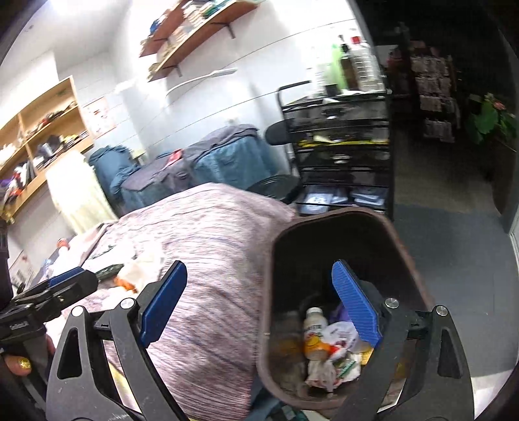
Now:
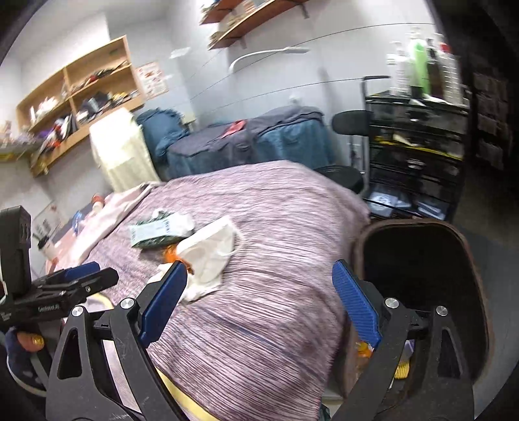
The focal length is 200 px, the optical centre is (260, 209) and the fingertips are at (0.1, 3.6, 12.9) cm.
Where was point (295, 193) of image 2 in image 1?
[206, 212]
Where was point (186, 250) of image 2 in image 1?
[128, 274]
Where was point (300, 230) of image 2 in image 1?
[206, 242]
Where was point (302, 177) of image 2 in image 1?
[217, 196]
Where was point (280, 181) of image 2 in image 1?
[198, 203]
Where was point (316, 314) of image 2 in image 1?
[220, 309]
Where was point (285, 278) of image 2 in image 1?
[191, 282]
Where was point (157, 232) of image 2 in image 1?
[106, 263]
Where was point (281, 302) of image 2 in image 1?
[187, 301]
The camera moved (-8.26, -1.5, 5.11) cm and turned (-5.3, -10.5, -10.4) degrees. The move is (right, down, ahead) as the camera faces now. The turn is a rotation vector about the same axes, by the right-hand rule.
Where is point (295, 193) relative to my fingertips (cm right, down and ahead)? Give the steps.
Same point in image 1: (206, 212)
Lens distortion: small
Without the rotation = (206, 212) rotated by (5.3, 10.5, 10.4) degrees = (246, 187)
Parallax in x = 246 − 295 = -49 px
Pixels from centre = 246 − 260 = -14 px
Depth = (focal length × move right − pixels from centre × move ahead) ÷ parallax = (200 × (-8.26) − (-14) × 5.11) ÷ (-49) = (-1652 − (-71.54)) ÷ (-49) = -1580.46 ÷ (-49) = 32.3 cm
Right of the camera = (x − centre x) × depth ÷ focal length = (295 − 260) × 32.3 ÷ 200 = 5.7 cm
Down from the camera = (y − centre y) × depth ÷ focal length = (193 − 209) × 32.3 ÷ 200 = -2.6 cm
Offset = (right, down, depth) − fingertips = (5.7, -2.6, 32.3) − (0.1, 3.6, 12.9) = (5.6, -6.2, 19.4) cm
If I closed now, would that point be between the fingertips? no
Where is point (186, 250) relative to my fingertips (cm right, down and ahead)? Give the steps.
Same point in image 1: (128, 274)
Lens distortion: too large to triangulate
Depth by eye ≈ 24.8 cm
Right of the camera ≈ -9.8 cm
Down from the camera ≈ 5.3 cm
Offset = (right, down, depth) − fingertips = (-9.8, 5.3, 24.8) − (0.1, 3.6, 12.9) = (-9.9, 1.7, 11.9) cm
If I closed now, would that point be between the fingertips? no
